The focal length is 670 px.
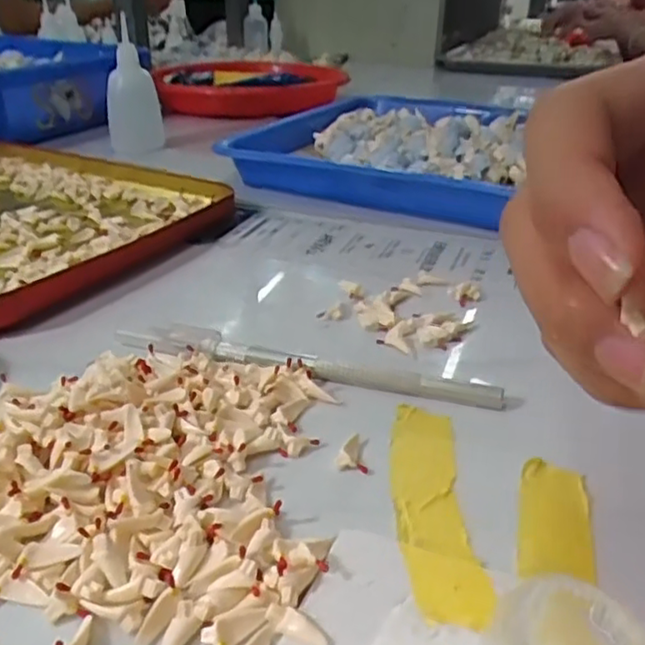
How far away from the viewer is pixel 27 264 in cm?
34.0

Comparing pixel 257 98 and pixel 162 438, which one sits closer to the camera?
pixel 162 438

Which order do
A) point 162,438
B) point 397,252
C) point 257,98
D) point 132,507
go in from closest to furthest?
point 132,507 → point 162,438 → point 397,252 → point 257,98

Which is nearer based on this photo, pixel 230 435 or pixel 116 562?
pixel 116 562

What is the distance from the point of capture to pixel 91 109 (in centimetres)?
61.1

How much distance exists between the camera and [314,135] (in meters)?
0.526

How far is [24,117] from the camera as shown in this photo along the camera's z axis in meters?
0.555

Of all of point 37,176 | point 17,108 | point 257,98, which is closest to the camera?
point 37,176

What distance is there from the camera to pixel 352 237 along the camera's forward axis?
1.265ft

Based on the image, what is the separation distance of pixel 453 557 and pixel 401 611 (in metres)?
0.026

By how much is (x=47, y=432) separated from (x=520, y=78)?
0.911 meters

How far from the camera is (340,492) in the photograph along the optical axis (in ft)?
0.661

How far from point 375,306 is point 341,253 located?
7.6cm

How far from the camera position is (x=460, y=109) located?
0.589 meters

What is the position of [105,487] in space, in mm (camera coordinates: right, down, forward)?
(-63, 48, 193)

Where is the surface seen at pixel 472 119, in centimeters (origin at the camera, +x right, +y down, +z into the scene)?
(12.8, -17.4, 57.3)

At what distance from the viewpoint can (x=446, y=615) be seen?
0.156 metres

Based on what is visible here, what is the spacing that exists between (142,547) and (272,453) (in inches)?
2.06

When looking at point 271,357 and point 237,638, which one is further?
point 271,357

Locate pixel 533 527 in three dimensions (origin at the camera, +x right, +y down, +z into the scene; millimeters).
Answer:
(60, 58, 189)

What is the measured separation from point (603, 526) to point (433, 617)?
66 mm

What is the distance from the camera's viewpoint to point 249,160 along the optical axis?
0.444 meters

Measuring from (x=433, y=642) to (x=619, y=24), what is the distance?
1378 mm
